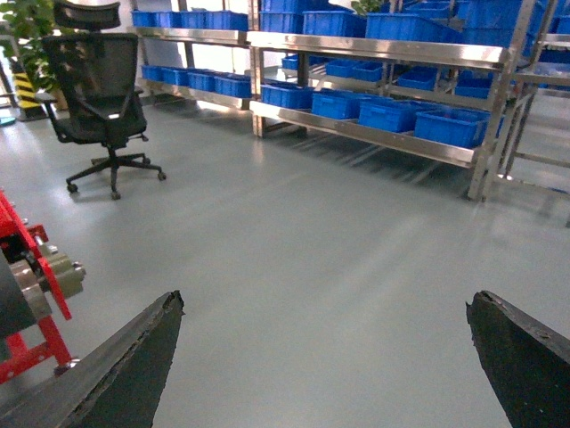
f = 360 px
### closer to camera: the bins located at [450, 125] or pixel [92, 390]? Answer "missing" if you can't see it.
Pixel [92, 390].

